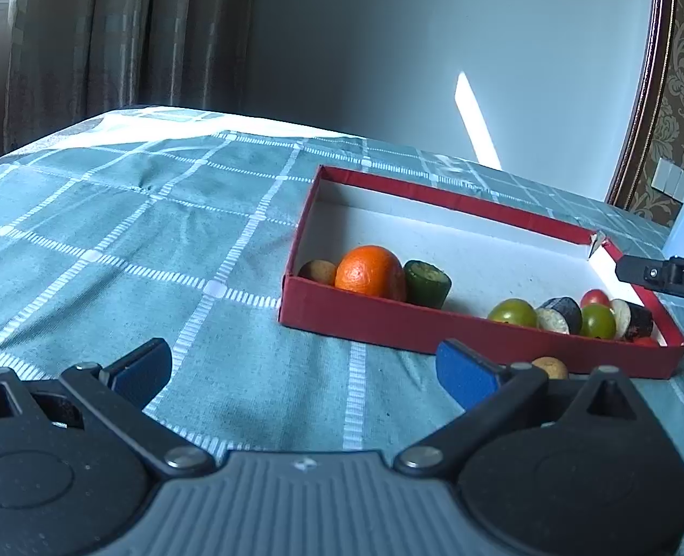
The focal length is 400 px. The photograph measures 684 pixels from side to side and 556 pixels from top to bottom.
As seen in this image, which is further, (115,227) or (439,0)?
(439,0)

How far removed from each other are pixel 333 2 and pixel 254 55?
31.4 cm

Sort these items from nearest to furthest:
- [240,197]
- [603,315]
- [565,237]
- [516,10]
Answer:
1. [603,315]
2. [240,197]
3. [565,237]
4. [516,10]

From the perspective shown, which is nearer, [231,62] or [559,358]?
[559,358]

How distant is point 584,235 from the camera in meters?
0.371

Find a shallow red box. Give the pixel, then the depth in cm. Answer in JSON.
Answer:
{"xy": [477, 336], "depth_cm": 20.5}

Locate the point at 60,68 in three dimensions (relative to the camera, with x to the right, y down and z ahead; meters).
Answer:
(-0.573, -0.423, 0.591)

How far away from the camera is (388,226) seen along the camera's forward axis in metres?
0.338

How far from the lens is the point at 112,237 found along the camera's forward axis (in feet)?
0.803

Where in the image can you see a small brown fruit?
(549, 368)

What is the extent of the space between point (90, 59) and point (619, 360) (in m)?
0.953

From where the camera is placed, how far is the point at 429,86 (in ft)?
3.400

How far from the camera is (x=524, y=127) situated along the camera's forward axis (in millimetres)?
998

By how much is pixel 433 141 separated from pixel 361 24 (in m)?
0.407

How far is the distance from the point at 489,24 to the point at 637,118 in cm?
48.3

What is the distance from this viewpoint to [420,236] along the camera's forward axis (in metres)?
0.337

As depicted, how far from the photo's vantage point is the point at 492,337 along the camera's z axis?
8.09 inches

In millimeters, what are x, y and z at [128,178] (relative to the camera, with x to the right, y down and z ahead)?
(-196, -90, 324)

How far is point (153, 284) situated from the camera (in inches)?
8.49
